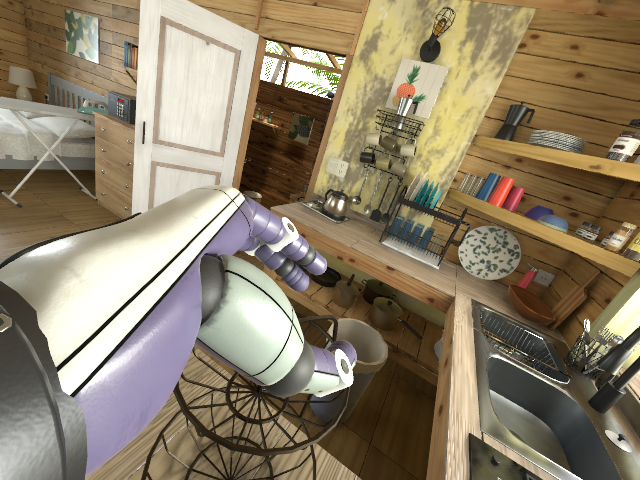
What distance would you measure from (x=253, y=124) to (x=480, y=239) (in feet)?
10.321

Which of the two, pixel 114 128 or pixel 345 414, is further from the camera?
pixel 114 128

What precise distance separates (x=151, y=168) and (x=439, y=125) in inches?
86.21

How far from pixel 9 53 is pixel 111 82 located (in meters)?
2.032

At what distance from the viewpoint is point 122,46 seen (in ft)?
9.601

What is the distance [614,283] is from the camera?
1149 millimetres

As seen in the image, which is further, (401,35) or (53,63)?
(53,63)

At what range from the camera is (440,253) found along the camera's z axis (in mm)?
1804

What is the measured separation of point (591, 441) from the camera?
2.636 feet

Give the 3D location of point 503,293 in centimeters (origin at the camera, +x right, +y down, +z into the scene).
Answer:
(109.7, 32.0, 162.8)

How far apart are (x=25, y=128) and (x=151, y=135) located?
1.703m

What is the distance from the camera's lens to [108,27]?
2.963 m

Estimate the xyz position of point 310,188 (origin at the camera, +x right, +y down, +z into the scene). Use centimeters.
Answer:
(-7.9, -42.6, 225.6)

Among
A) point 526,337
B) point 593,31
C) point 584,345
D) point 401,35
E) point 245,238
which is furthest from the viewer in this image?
point 401,35

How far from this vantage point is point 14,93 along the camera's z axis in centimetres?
388.9

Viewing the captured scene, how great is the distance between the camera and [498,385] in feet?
3.333

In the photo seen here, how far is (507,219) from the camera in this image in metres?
1.470

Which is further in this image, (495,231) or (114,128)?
(114,128)

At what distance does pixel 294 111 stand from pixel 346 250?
2.460 metres

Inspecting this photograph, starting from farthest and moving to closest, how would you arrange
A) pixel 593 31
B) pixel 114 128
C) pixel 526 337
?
1. pixel 114 128
2. pixel 593 31
3. pixel 526 337

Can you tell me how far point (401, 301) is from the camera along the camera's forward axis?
6.879 ft

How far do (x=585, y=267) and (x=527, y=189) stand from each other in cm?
50.6

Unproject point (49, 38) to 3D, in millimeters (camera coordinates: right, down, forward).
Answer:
(-3490, -2599, 3515)
